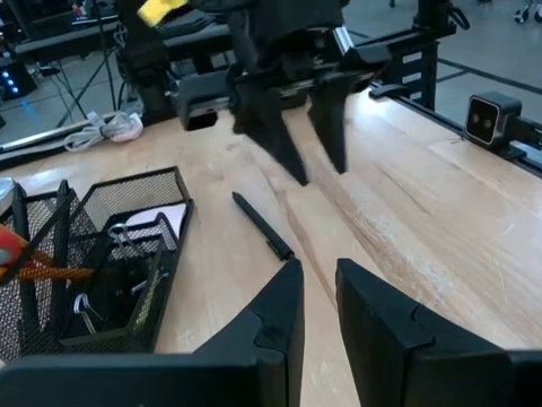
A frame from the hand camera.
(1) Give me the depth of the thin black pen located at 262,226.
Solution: 36.3 cm
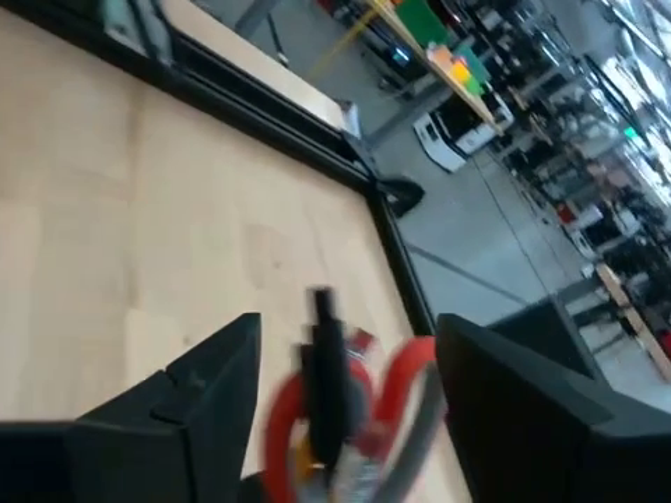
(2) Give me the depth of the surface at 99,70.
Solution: 31.8 cm
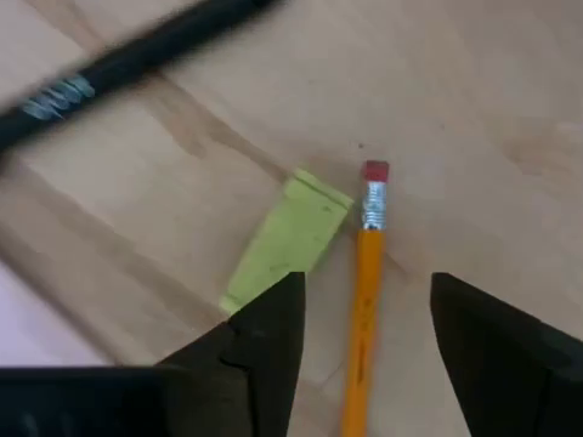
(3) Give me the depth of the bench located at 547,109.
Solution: 11.5 cm
